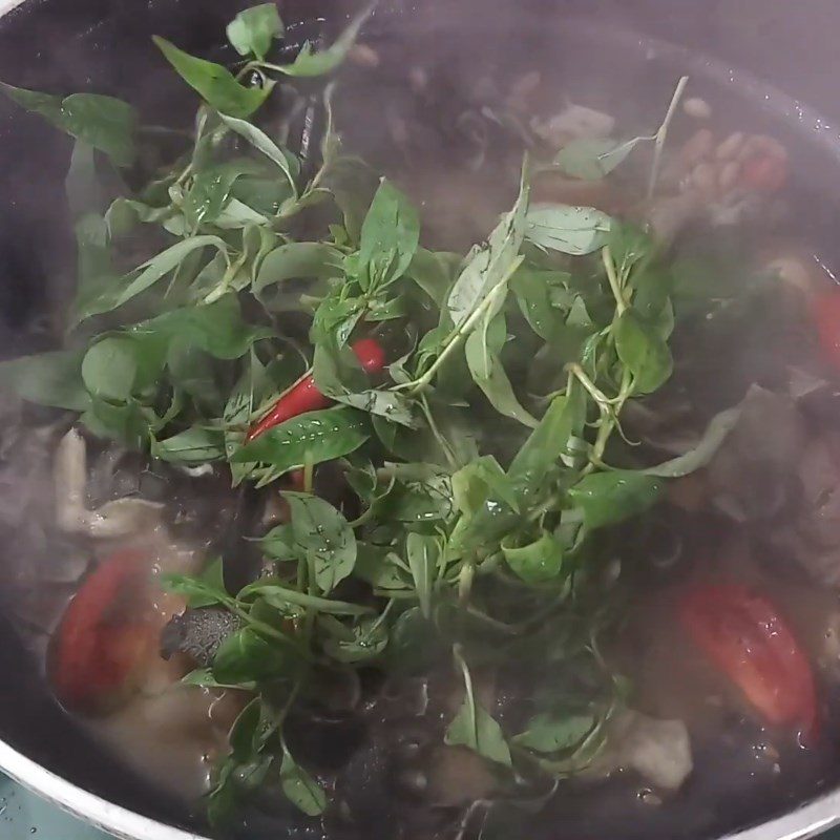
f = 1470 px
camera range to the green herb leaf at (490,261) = 45 cm
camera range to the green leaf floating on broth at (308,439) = 44 cm
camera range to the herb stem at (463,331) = 44 cm
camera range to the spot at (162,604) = 52 cm
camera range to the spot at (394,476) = 47 cm
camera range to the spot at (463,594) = 46 cm
